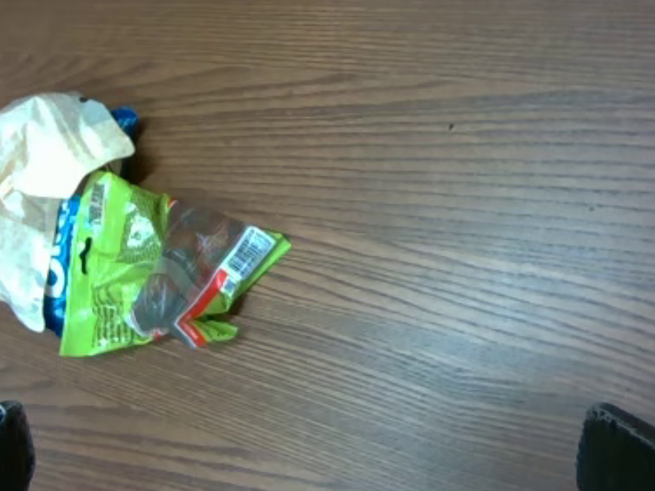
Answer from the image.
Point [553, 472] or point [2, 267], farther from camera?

Point [2, 267]

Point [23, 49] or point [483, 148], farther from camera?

Point [23, 49]

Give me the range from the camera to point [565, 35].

383 mm

